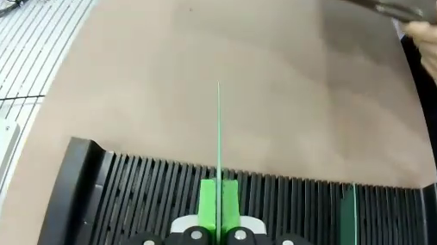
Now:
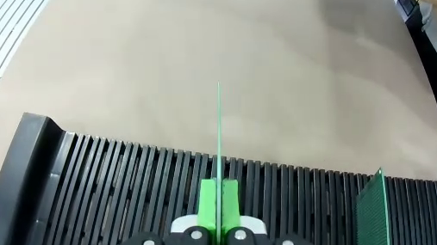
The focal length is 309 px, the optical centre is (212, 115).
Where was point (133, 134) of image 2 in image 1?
[160, 151]
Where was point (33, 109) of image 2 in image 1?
[77, 131]
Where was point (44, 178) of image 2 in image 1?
[90, 188]
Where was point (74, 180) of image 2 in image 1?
[115, 189]
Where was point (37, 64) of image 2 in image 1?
[74, 90]
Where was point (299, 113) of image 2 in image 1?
[297, 131]
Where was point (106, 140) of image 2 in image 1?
[139, 157]
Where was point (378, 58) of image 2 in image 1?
[371, 77]
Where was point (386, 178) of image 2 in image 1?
[368, 186]
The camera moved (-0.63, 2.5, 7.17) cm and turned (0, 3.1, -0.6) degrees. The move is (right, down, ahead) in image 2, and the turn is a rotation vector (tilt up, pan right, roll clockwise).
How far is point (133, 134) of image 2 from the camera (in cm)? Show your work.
Same point in image 1: (160, 151)
Lens distortion: small
Without the rotation = (160, 151) rotated by (0, -3.1, 0.6) degrees = (142, 151)
Disparity in y = 151 - 134 = 17 px
Pixels from centre = 151 - 115 = 36 px
Depth = (focal length × move down - pixels from centre × move ahead) / disparity = (309 × 2.5 - 36 × 7.17) / 17 = (772.5 - 258.12) / 17 = 514.38 / 17 = 30.3 cm
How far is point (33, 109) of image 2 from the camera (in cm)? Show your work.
Same point in image 1: (77, 131)
Lens distortion: too large to triangulate
Depth by eye ≈ 30.5 cm
